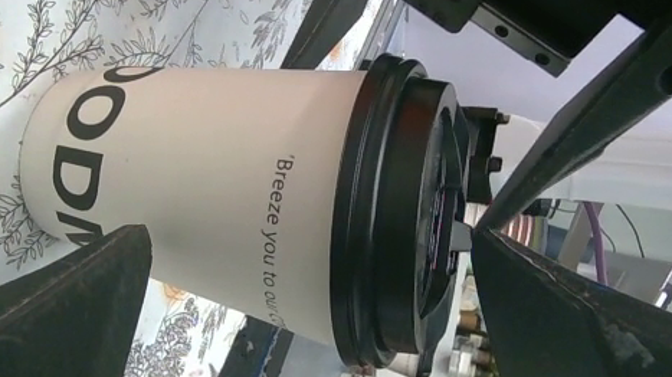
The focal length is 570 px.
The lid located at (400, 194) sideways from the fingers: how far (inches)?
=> Right: 0.8 inches
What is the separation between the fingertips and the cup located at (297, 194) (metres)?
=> ~0.020 metres
